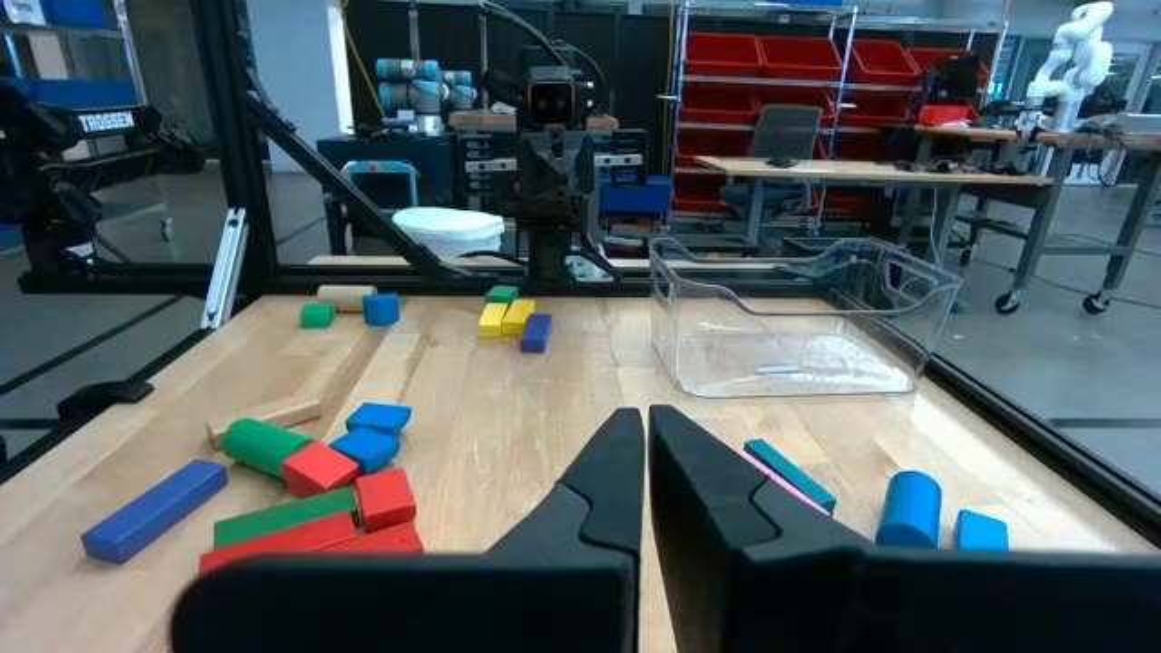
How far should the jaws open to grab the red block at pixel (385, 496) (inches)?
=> 1.1
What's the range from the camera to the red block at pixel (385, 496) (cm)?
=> 34.9
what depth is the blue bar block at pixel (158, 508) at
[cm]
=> 34.0
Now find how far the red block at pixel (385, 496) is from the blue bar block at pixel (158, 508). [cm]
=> 13.1
